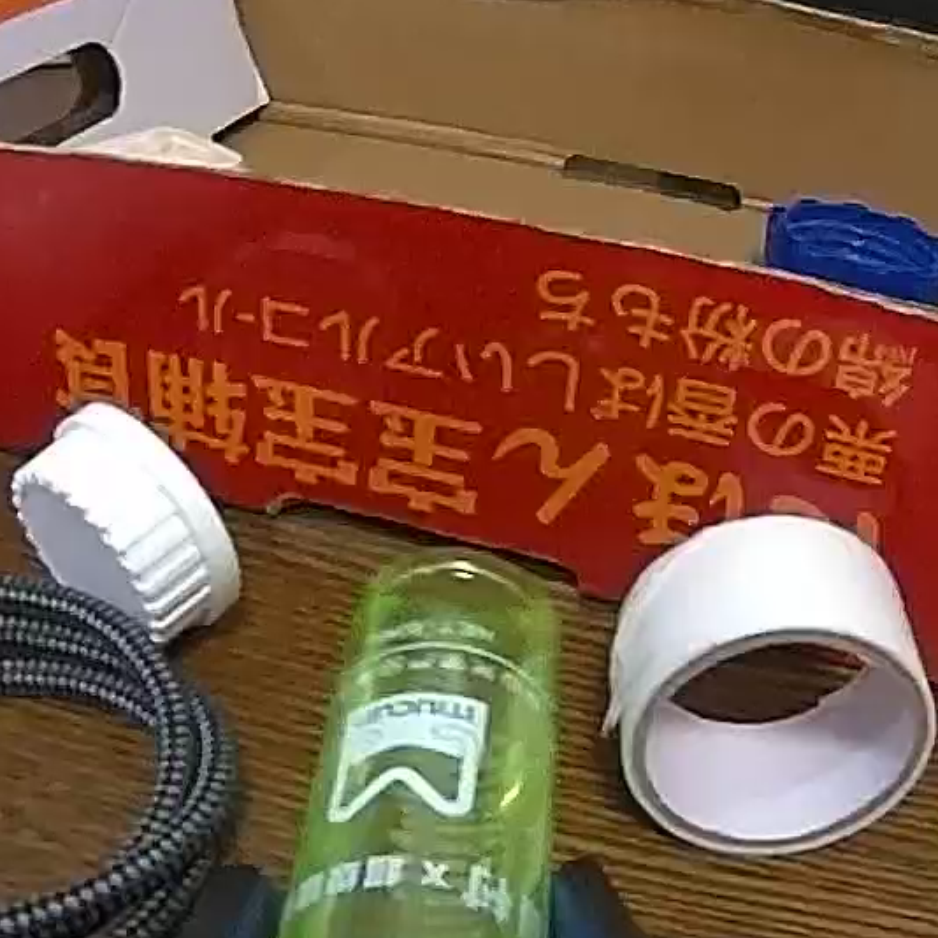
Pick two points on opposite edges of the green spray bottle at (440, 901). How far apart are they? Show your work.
Physical size ≈ 2.6 cm
Edge pixels: (290, 896), (546, 906)
Size in the image = √((546 − 290)² + (906 − 896)²) = 256 px
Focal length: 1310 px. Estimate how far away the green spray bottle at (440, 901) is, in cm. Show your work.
Distance = focal length × physical size / size in the image = 1310 × 2.6 / 256 = 13.3 cm
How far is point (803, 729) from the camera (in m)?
0.199
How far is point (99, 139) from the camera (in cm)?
35.4
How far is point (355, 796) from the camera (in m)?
0.138
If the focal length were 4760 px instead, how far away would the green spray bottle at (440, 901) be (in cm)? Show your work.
Distance = focal length × physical size / size in the image = 4760 × 2.6 / 256 = 48.3 cm
